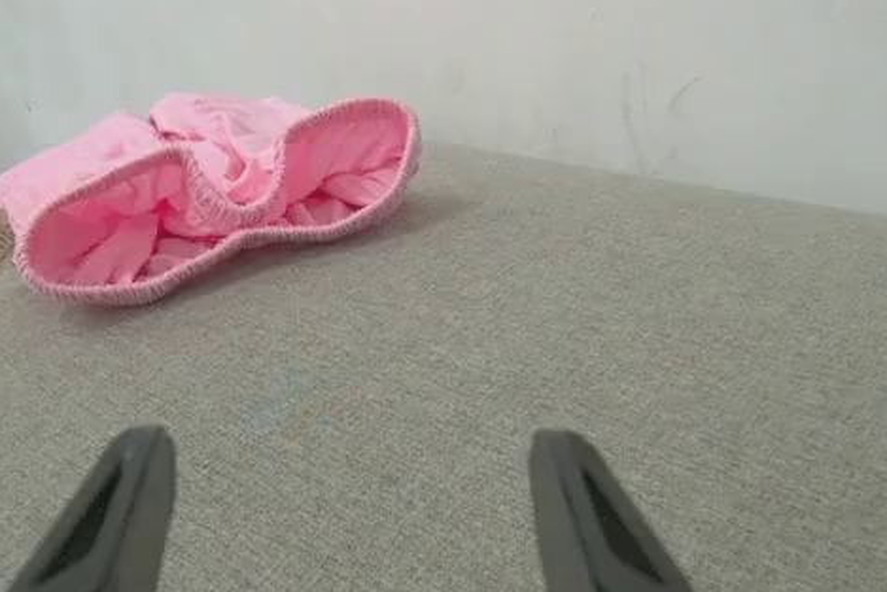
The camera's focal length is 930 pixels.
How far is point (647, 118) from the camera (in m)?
0.607
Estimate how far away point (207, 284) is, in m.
0.408
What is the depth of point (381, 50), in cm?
73.8
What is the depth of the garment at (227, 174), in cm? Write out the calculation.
True size ≈ 18.2 cm
Edge pixels: (17, 246), (411, 113)
Size in pixels = √((411 - 17)² + (246 - 113)²) = 416 px
Depth = focal length × true size / size in pixels = 930 × 18.2 / 416 = 40.7 cm
